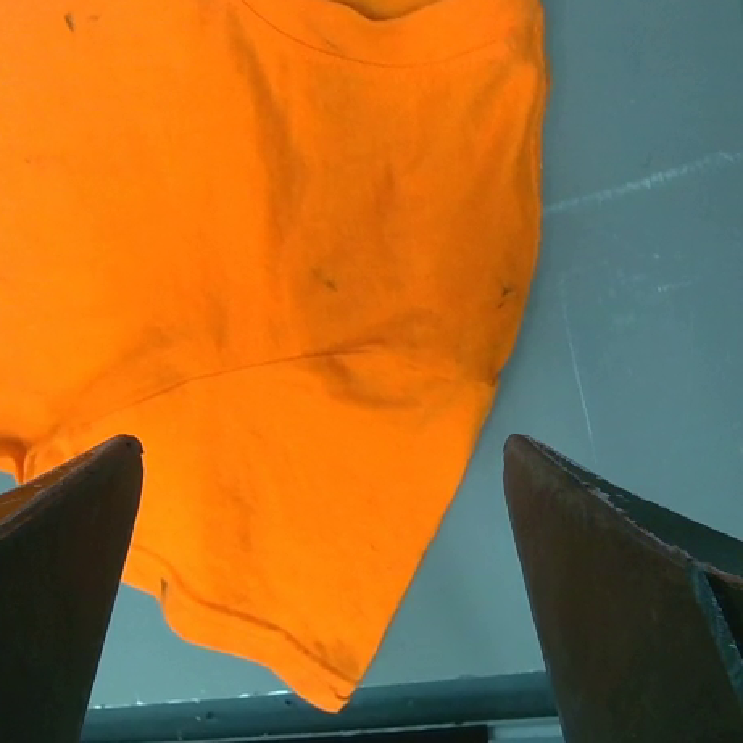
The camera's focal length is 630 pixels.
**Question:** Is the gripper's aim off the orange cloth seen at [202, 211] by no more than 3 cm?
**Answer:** No.

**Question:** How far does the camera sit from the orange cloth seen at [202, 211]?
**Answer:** 23.9 cm.

